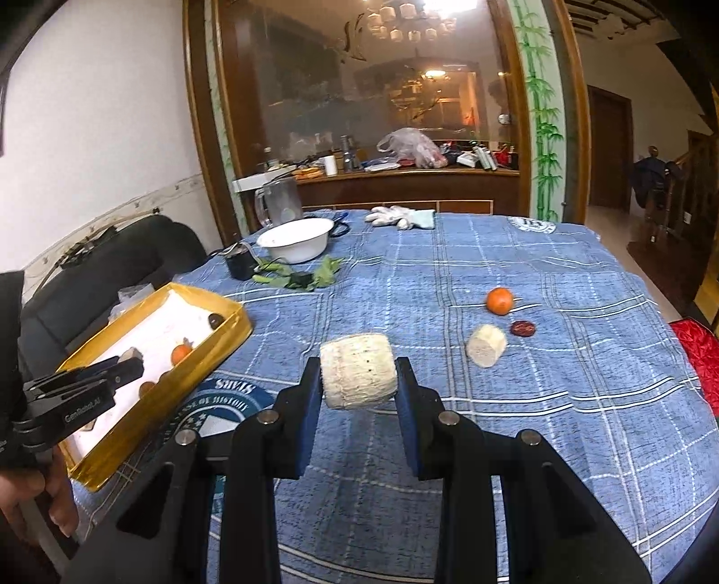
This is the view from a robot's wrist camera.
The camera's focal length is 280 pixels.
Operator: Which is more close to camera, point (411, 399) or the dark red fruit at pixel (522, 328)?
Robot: Point (411, 399)
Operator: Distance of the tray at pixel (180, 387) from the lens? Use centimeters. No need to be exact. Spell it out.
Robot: Twenty-five centimetres
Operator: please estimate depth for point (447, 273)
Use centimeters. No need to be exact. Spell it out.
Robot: Forty-one centimetres
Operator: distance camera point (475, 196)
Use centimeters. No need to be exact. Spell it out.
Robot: Eighty-seven centimetres
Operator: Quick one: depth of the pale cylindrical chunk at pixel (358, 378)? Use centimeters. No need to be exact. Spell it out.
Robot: Ten centimetres
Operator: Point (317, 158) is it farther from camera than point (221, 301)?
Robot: Yes
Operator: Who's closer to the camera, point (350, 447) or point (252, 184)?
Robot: Point (350, 447)
